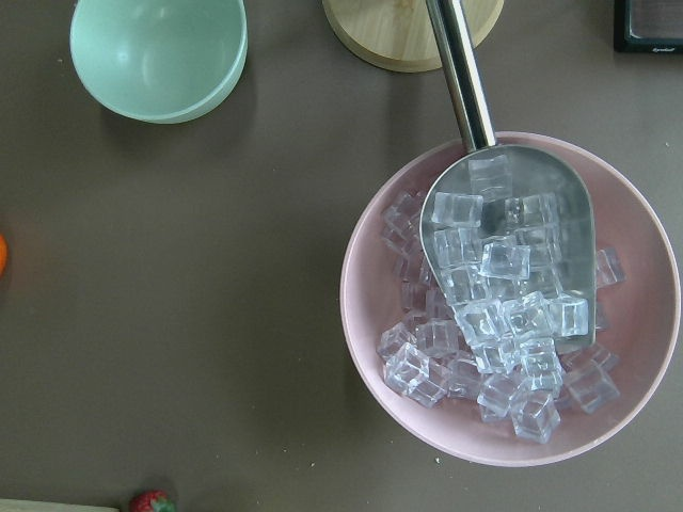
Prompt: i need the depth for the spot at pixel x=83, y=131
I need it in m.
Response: 0.424 metres

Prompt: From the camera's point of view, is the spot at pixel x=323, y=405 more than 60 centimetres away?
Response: Nope

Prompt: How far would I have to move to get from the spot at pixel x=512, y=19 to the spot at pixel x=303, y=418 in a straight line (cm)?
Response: 36.5 centimetres

